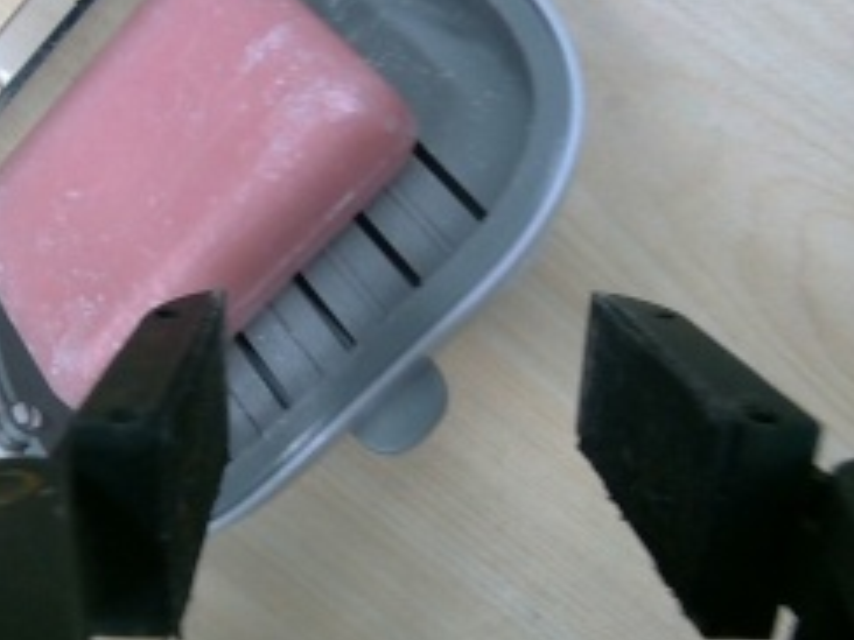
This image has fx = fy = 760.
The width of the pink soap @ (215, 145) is 6.0 centimeters.
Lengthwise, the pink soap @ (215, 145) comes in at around 8.9 centimeters.
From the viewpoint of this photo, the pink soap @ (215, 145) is 14.9 centimeters away.
